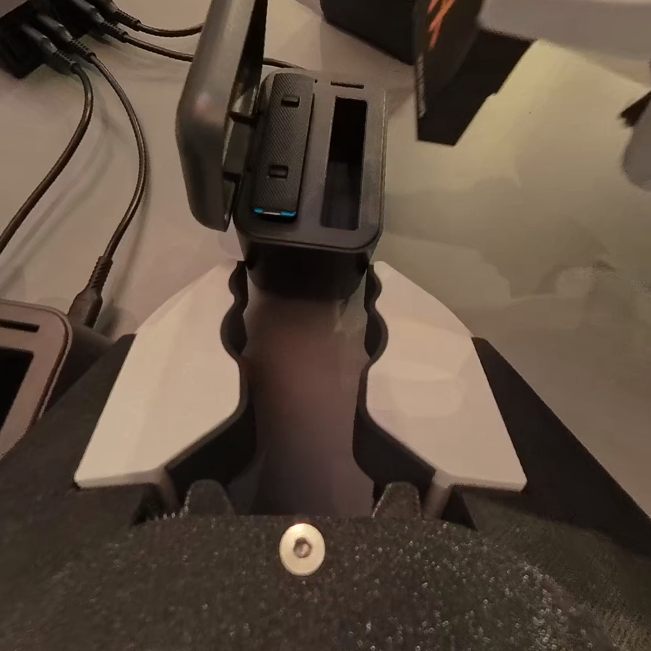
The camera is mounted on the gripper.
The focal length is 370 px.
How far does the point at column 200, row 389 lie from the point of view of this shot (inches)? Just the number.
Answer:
3.0
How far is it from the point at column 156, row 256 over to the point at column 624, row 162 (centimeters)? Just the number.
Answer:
16.1
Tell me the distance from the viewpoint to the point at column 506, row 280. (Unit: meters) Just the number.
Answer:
0.170
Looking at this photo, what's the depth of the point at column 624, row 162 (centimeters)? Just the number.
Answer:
8.1
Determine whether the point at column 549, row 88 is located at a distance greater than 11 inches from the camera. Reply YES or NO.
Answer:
NO.
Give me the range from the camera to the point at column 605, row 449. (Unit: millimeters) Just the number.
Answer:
153
